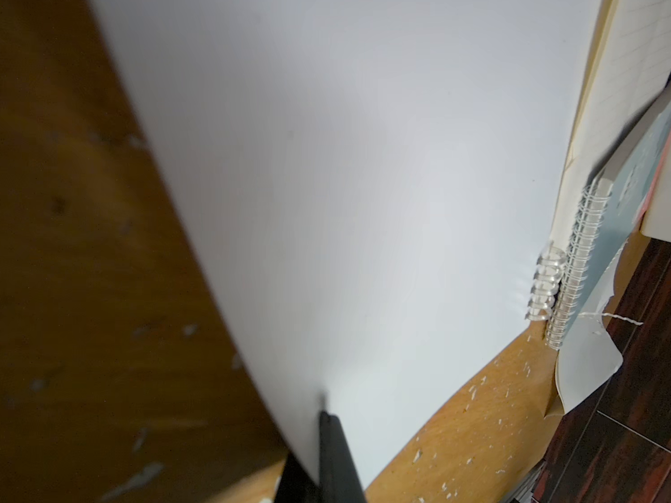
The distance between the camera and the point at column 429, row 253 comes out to 4.1 inches.
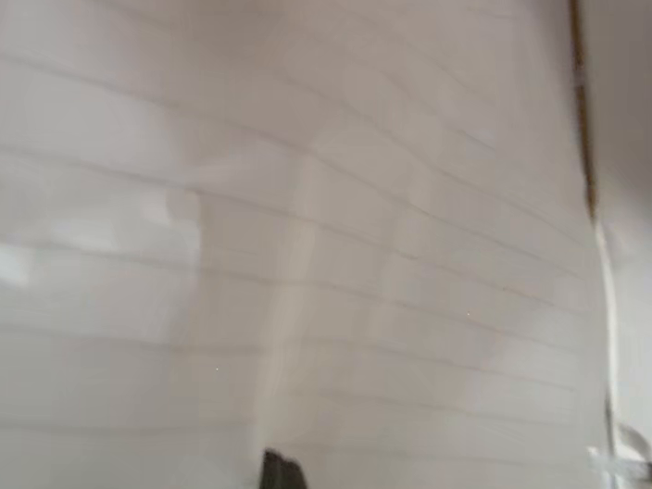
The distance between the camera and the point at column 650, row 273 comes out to 7.0 inches.
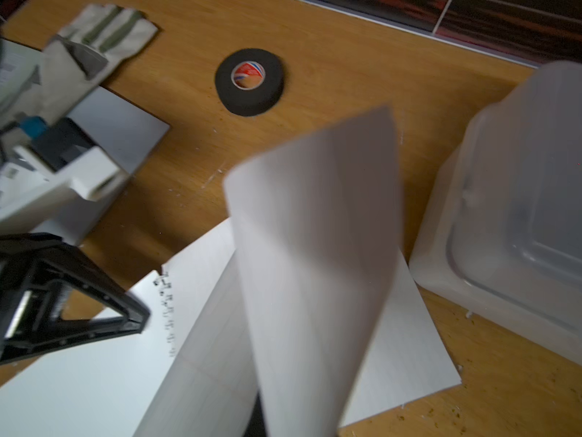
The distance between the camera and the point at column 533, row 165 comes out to 6.1 inches.
